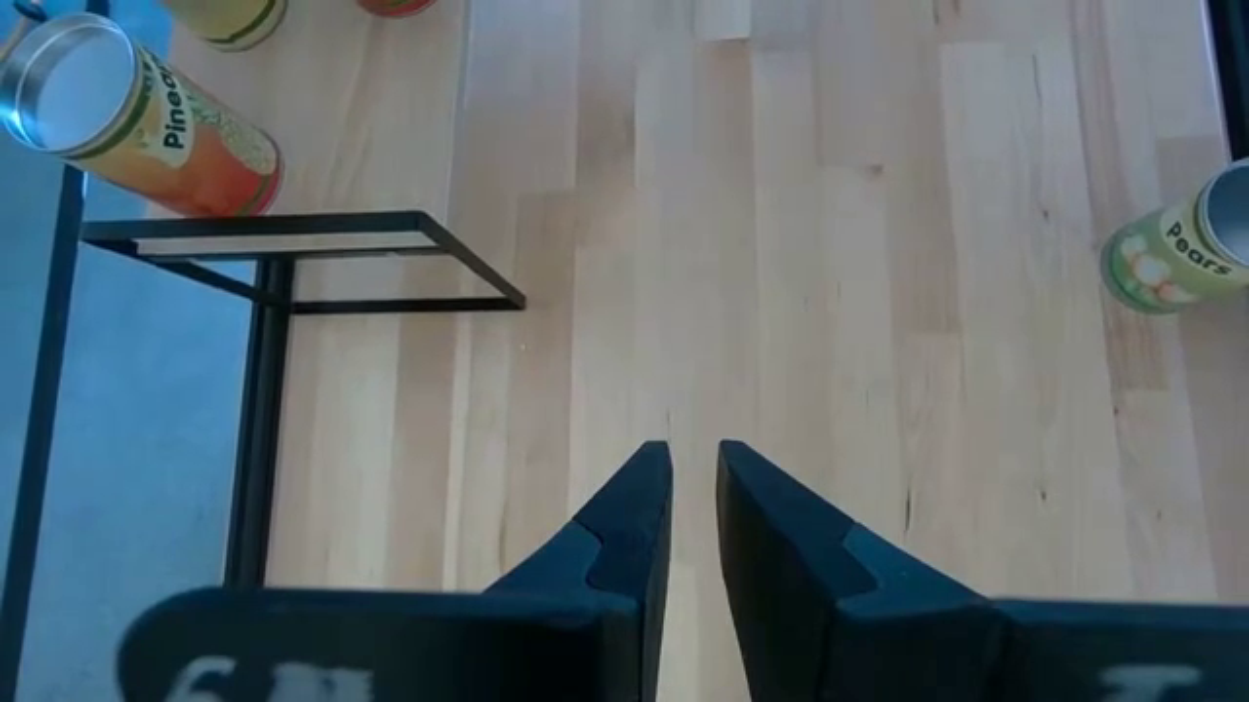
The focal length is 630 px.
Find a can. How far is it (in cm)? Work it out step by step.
Position in the image: (102, 108)
Opposite edges: (115, 183), (167, 67)
Span in the image = √((167 - 115)² + (183 - 67)²) = 127 px
Physical span ≈ 6.1 cm
Distance = focal length × physical span / span in the image = 630 × 6.1 / 127 = 30.3 cm
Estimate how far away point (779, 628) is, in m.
0.072
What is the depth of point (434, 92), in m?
0.370
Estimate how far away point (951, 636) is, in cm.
4.0
